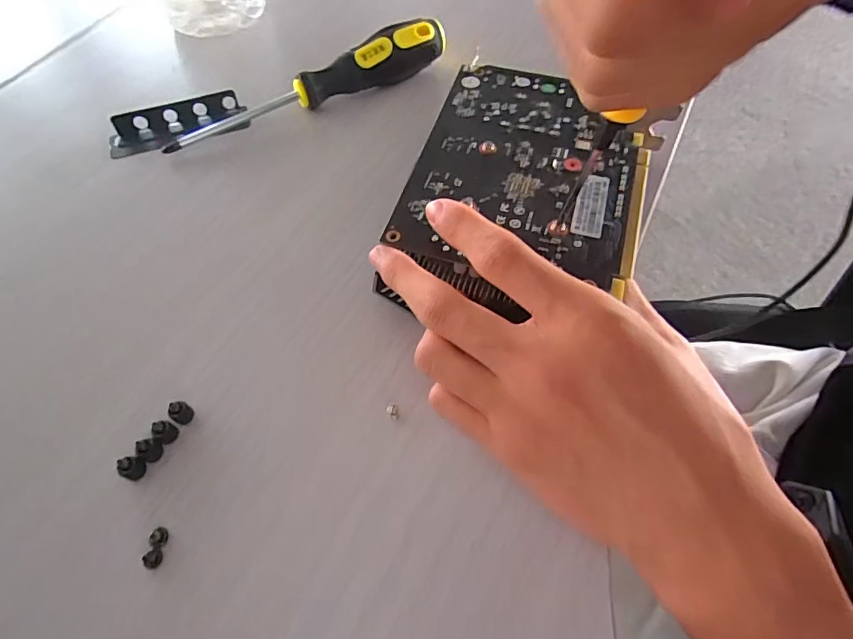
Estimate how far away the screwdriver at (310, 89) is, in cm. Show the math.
Edge pixels: (167, 153), (436, 20)
Actual span parallel to the image plane: about 20.1 cm
Apparent span = sqrt((436 - 167)^2 + (153 - 20)^2) = 300 px
Focal length: about 470 px
Depth = focal length * actual span / apparent span = 470 * 20.1 / 300 = 31.5 cm
